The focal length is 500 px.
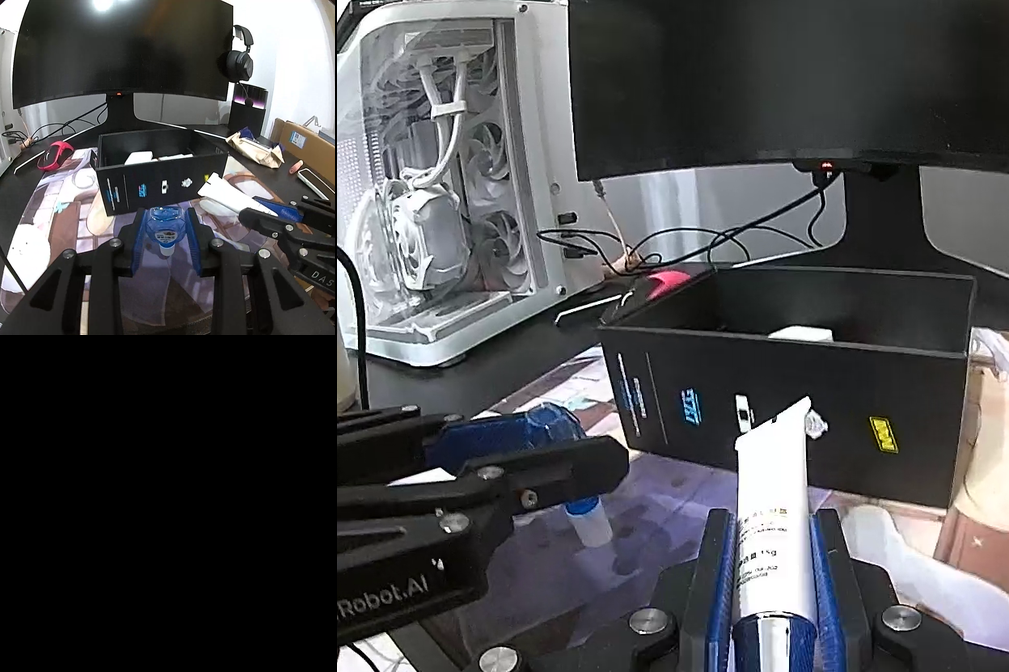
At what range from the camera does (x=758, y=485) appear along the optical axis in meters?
0.121

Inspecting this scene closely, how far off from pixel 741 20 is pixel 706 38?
3.9 cm

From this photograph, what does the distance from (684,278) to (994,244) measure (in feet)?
1.148

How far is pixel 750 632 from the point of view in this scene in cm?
8.2

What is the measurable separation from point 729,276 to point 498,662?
28.8 cm

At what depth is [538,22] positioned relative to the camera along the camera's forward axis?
510 mm

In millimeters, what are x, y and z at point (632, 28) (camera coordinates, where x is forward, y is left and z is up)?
(453, 59, 326)

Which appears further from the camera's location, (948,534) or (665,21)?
(665,21)

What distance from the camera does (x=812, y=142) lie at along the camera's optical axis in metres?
0.389

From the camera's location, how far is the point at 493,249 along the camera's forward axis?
2.063ft

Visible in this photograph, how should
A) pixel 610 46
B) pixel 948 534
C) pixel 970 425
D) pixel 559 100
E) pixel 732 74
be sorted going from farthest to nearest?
1. pixel 559 100
2. pixel 610 46
3. pixel 732 74
4. pixel 970 425
5. pixel 948 534

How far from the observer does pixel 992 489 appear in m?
0.180

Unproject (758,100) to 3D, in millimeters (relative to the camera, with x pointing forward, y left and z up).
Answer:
(403, -66, 212)

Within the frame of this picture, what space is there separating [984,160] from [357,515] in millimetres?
410

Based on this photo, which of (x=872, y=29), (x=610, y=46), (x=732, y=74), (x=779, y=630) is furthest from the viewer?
(x=610, y=46)

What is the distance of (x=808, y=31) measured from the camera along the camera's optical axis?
352mm

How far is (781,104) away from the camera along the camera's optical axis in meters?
0.392

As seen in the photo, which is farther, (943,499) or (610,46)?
(610,46)

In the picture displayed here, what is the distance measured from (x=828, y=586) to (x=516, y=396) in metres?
0.337

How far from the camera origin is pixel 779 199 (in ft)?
2.128

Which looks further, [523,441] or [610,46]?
[610,46]

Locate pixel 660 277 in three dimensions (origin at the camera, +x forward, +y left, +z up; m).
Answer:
(0.476, 0.012, 0.057)

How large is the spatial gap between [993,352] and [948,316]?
0.300 ft
